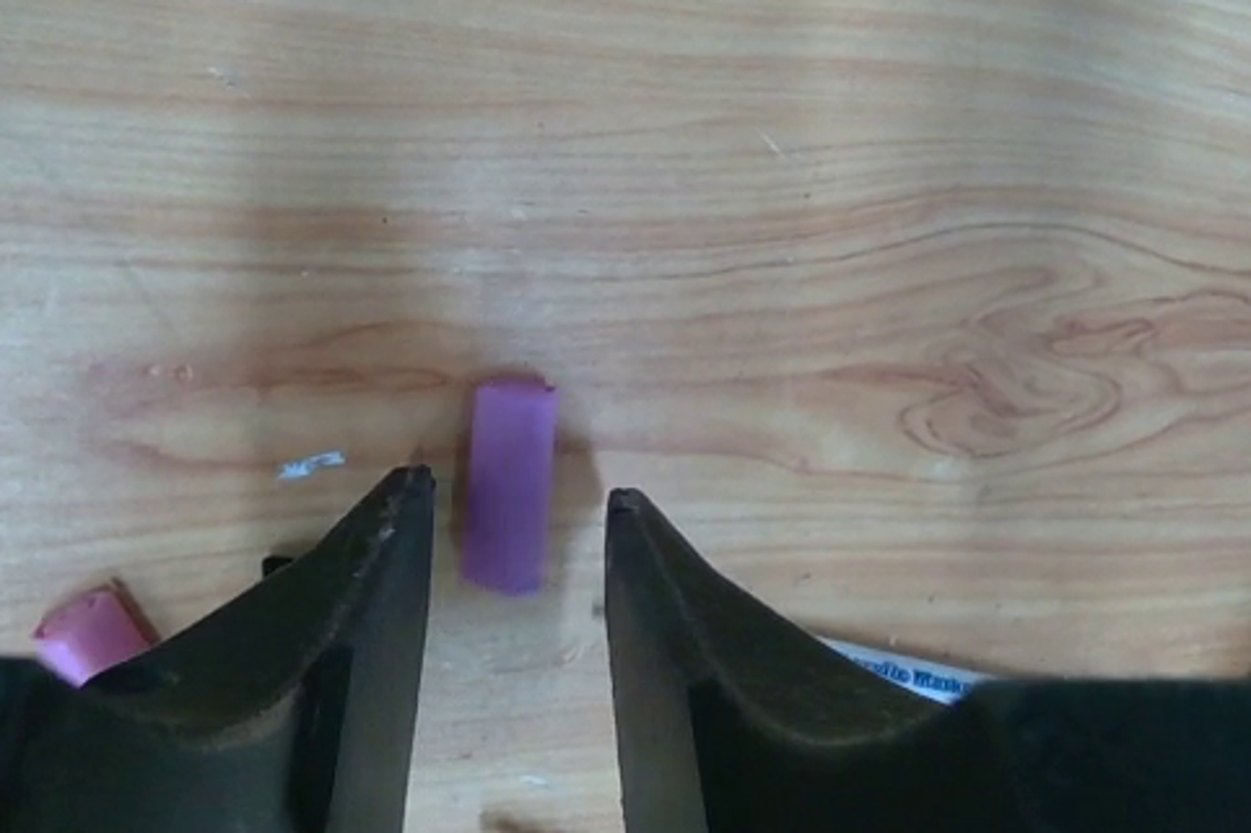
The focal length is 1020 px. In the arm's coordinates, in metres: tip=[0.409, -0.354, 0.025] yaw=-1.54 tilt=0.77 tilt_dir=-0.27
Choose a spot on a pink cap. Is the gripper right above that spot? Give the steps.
Pink cap: pixel (92, 634)
Spot straight below the gripper: (512, 504)
Gap right in the image ≈ -0.058 m
Gap up in the image ≈ -0.015 m
Image right, in the arm's axes = (cos(yaw), sin(yaw)) = (cos(-1.54), sin(-1.54)) = (0.031, -1.000)
Image up, in the arm's axes = (-sin(yaw), cos(yaw)) = (1.000, 0.031)
Move = gap right × image right + gap up × image up = -0.058 × (0.031, -1.000) + (-0.015) × (1.000, 0.031) = (-0.017, 0.058) m
Goal = tip + move = (0.409, -0.354) + (-0.017, 0.058) = (0.392, -0.296) m
Length of the move = √((-0.017)² + 0.058²) = 0.060 m
Lined up (within 0.02 m)? 0.060 ≥ 0.02, so no
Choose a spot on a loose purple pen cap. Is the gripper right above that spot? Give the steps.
Loose purple pen cap: pixel (510, 452)
Spot straight below the gripper: (512, 504)
Gap right in the image ≈ -0.001 m
Gap up in the image ≈ 0.008 m
Image right, in the arm's axes = (cos(yaw), sin(yaw)) = (cos(-1.54), sin(-1.54)) = (0.031, -1.000)
Image up, in the arm's axes = (-sin(yaw), cos(yaw)) = (1.000, 0.031)
Move = gap right × image right + gap up × image up = -0.001 × (0.031, -1.000) + 0.008 × (1.000, 0.031) = (0.008, 0.001) m
Goal = tip + move = (0.409, -0.354) + (0.008, 0.001) = (0.417, -0.353) m
Length of the move = √(0.008² + 0.001²) = 0.008 m
Lined up (within 0.02 m)? 0.008 < 0.02, so yes
